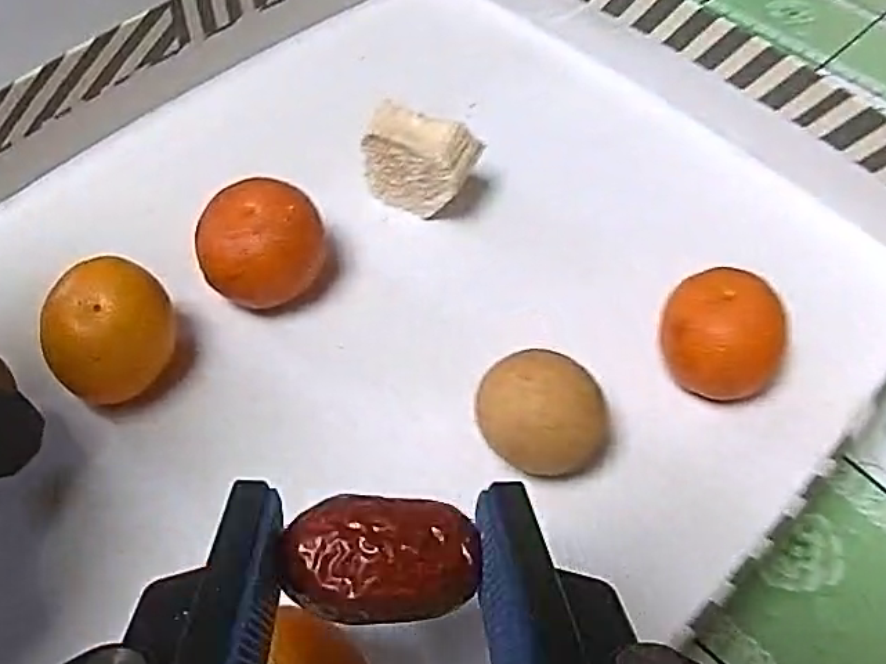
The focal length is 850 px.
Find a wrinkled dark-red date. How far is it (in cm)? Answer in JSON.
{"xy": [353, 556], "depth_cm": 11.1}
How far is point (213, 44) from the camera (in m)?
0.27
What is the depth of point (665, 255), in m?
0.22
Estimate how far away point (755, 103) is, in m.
0.23
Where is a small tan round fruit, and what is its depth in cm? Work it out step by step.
Position in the image: (538, 407)
Endpoints: (495, 365), (592, 463)
Size in the image = sqrt((592 - 495)^2 + (463 - 365)^2) = 138 px
Physical size: about 2.9 cm
Depth = focal length * physical size / size in the image = 850 * 2.9 / 138 = 17.9 cm
